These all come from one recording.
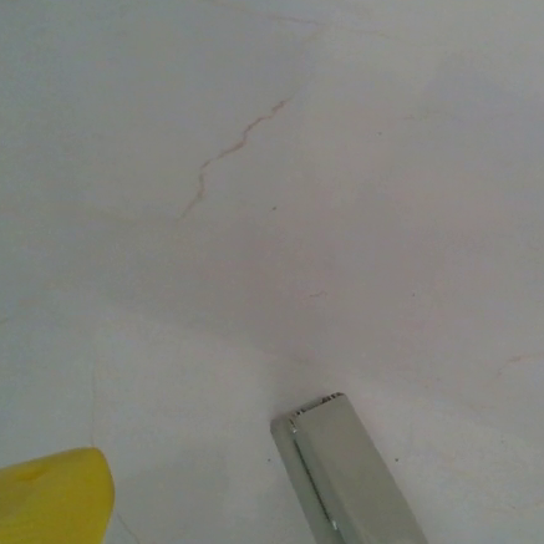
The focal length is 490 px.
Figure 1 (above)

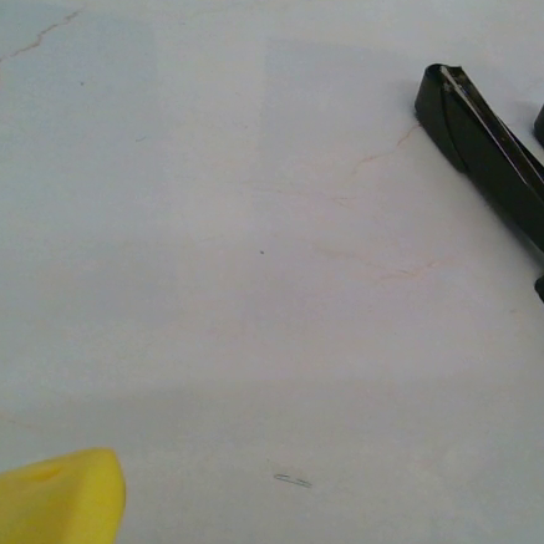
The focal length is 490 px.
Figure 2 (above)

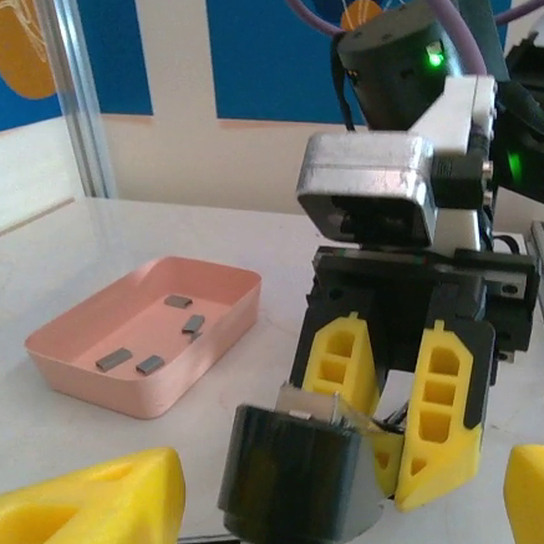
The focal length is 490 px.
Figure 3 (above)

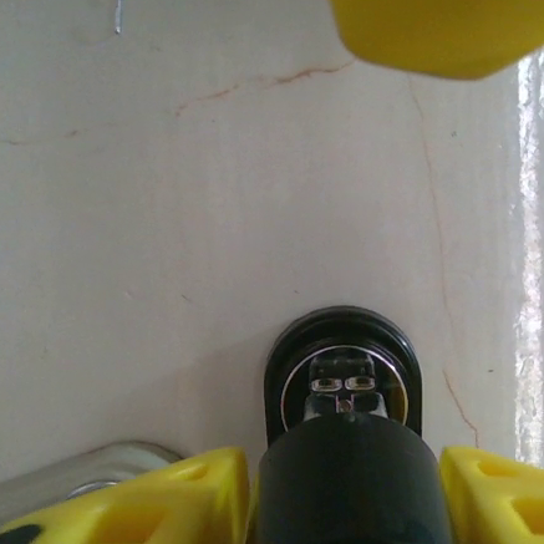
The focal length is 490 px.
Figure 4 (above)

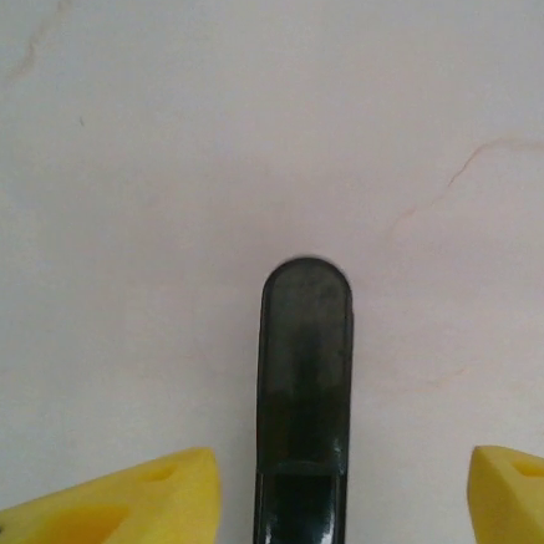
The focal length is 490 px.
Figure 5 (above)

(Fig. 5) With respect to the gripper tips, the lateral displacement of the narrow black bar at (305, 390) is 1.1 centimetres to the left.
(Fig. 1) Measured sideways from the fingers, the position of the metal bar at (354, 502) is 0.5 centimetres to the right.
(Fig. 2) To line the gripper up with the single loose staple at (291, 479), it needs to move 1.6 centimetres to the left.
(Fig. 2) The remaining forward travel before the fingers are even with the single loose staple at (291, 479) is 4.7 centimetres.
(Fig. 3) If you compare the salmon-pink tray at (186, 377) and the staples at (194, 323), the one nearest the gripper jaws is the salmon-pink tray.
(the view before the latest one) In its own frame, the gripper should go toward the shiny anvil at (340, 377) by 0.1 centimetres to the left and 0.9 centimetres up.
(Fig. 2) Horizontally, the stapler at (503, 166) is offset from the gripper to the right.
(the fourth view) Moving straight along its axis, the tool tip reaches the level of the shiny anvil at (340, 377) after 1.8 centimetres.
